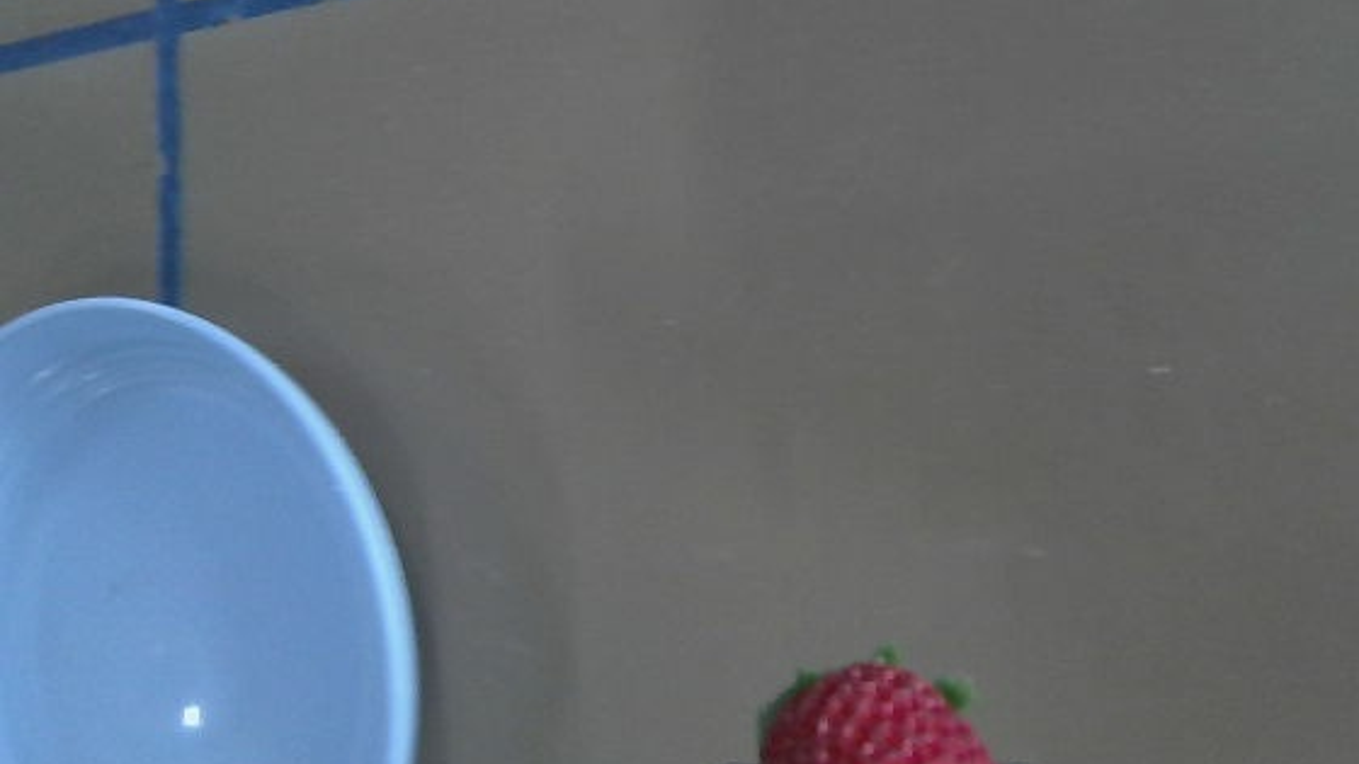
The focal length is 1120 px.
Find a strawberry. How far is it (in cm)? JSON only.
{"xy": [879, 748], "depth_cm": 12.9}
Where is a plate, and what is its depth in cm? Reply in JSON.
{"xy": [171, 573], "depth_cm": 31.9}
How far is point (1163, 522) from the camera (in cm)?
23.4
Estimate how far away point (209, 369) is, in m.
0.308
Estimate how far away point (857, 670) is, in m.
0.139
